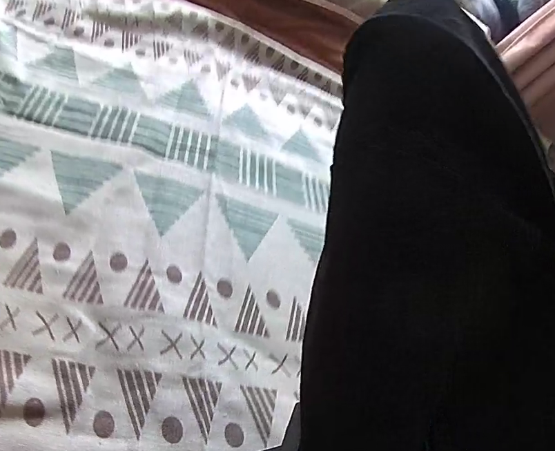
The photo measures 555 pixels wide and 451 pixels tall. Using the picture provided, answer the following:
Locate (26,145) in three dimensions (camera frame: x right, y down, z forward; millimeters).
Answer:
(-211, -76, 307)

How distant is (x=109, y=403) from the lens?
0.783 ft

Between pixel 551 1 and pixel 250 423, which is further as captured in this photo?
pixel 551 1

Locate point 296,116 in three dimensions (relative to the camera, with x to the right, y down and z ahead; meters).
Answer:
(0.021, -0.145, 0.553)

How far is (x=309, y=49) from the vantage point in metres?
0.698

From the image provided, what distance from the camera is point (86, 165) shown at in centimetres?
33.2

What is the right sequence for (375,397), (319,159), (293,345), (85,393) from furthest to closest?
(319,159), (293,345), (85,393), (375,397)

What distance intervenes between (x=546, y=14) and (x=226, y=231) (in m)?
1.566

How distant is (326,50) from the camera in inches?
28.36

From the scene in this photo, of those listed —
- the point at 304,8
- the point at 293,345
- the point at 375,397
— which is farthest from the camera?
the point at 304,8

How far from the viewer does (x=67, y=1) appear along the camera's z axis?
1.448 ft

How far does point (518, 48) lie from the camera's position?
4.290ft

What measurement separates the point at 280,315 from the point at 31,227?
21.6 cm

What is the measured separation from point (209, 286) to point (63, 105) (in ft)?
0.730

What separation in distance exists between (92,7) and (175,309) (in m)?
0.412

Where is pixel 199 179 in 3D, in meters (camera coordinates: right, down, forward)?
(-0.077, -0.046, 0.409)

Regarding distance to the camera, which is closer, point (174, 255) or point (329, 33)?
point (174, 255)

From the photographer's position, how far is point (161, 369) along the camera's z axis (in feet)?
0.892

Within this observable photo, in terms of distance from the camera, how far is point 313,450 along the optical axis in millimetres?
84

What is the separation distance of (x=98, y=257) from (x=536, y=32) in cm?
161.5

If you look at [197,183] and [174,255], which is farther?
[197,183]

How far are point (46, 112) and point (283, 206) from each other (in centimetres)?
26.4

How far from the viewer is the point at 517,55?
1305mm
